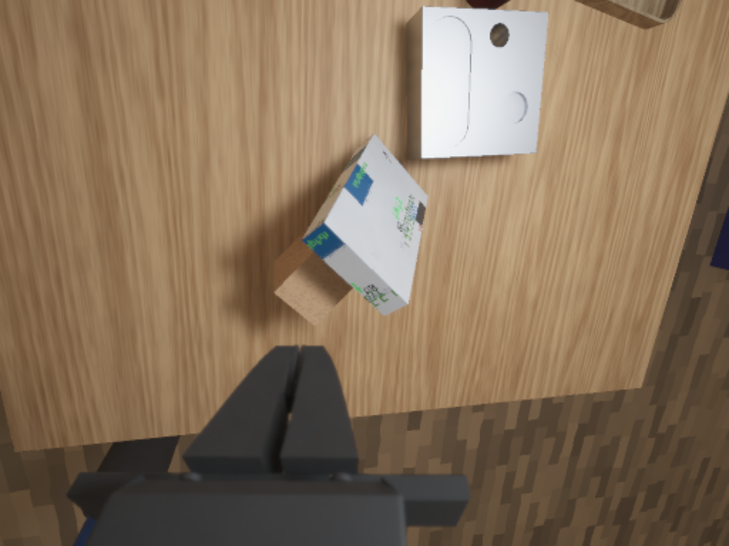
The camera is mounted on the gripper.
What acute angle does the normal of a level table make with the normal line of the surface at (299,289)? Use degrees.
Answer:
0°.
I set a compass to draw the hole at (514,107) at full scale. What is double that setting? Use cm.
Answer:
3.5 cm.
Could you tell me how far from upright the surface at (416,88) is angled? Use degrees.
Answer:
2°.
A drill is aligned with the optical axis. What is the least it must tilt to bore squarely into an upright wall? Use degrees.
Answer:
69°.
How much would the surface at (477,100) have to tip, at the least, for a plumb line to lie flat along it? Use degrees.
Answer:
88°.
